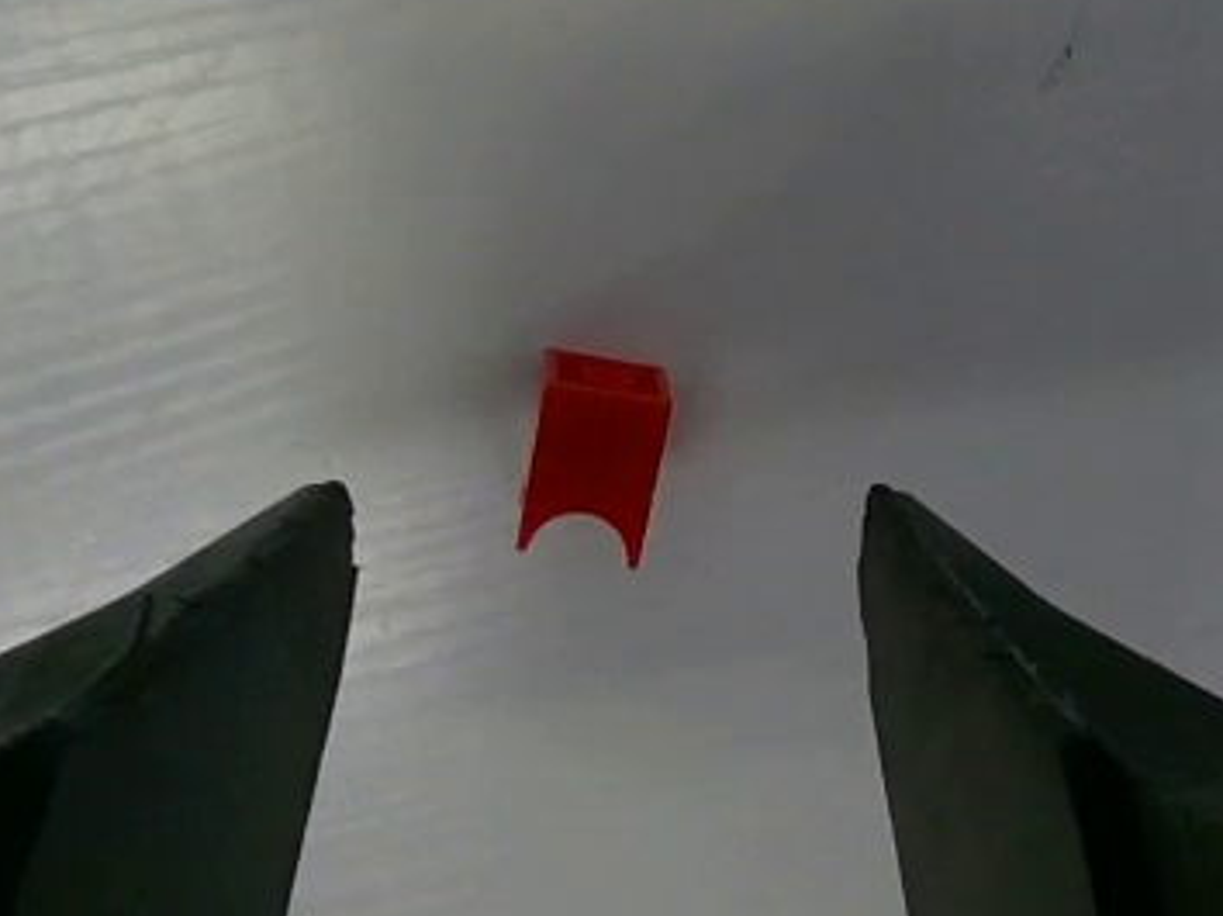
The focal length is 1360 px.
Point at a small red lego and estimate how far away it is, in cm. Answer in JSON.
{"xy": [595, 447], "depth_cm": 17.2}
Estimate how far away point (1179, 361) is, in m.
0.184
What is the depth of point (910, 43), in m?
0.170
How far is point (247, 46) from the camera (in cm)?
16.5
